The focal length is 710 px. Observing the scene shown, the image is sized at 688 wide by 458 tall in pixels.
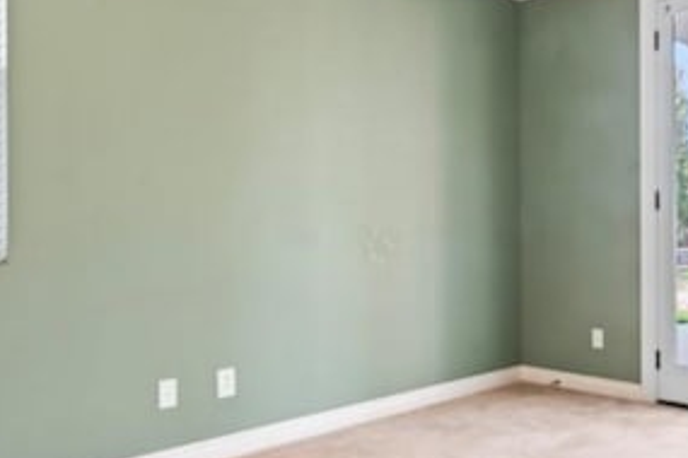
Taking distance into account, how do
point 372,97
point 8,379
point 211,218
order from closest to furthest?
point 8,379
point 211,218
point 372,97

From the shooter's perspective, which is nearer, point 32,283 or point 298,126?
point 32,283

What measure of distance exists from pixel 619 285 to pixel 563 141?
3.36 feet

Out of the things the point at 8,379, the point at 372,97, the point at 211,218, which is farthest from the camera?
the point at 372,97

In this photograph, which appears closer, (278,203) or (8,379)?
(8,379)

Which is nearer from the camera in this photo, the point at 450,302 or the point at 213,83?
the point at 213,83

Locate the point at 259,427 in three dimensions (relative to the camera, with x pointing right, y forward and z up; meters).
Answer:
(-0.37, 3.50, -0.95)

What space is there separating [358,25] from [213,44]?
2.93 feet

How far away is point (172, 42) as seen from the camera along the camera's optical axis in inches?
129

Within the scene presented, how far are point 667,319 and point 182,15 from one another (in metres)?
3.00

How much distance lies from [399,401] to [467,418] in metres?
0.42

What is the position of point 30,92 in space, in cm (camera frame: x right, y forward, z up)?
(-111, 294, 50)

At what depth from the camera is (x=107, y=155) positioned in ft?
10.2

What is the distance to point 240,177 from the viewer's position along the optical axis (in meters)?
3.48

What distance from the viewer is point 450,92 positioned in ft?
14.4

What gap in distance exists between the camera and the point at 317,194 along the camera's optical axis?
376 centimetres

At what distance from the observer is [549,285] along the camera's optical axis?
4547mm

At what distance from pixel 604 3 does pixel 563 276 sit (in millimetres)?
1743

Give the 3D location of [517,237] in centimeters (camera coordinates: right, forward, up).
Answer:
(120, 474, -6)

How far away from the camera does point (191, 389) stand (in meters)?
3.31

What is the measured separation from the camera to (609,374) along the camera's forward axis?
4.17 m

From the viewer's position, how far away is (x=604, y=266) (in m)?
4.20

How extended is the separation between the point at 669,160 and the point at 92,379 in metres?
3.14
